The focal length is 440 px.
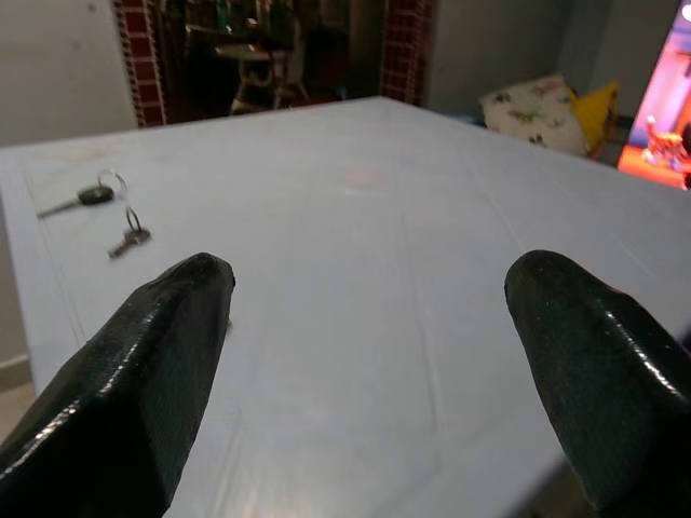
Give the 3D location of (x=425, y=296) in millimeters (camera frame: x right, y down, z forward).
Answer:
(70, 35, 358)

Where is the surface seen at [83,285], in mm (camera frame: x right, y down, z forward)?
(-207, 26, 357)

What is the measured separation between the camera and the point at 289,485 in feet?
0.701

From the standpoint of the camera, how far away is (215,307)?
9.0 cm

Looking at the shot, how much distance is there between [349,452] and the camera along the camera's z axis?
0.755 ft

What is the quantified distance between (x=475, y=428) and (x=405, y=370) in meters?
0.056

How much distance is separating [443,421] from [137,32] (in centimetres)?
110.2

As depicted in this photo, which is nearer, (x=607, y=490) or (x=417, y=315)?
(x=607, y=490)

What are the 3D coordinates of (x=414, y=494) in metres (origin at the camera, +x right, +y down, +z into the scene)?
(0.036, 0.117, 0.212)

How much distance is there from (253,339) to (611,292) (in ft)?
0.849

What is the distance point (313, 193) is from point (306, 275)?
182 millimetres

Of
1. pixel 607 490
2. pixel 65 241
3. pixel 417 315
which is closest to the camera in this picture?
pixel 607 490

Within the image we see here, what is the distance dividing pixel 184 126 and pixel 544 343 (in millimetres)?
860

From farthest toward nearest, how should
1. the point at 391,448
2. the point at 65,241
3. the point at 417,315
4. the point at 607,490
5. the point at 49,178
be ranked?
the point at 49,178, the point at 65,241, the point at 417,315, the point at 391,448, the point at 607,490

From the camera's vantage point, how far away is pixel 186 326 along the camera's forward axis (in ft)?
0.242

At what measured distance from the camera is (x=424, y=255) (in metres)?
0.417

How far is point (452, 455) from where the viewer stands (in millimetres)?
230

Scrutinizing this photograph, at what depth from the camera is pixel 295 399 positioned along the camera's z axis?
26.0 cm

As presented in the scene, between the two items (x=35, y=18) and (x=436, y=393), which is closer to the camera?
(x=436, y=393)

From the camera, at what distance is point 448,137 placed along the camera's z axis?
843mm

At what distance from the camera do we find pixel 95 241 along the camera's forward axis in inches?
16.44

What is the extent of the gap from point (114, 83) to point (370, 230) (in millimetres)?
902

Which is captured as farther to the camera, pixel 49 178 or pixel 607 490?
pixel 49 178
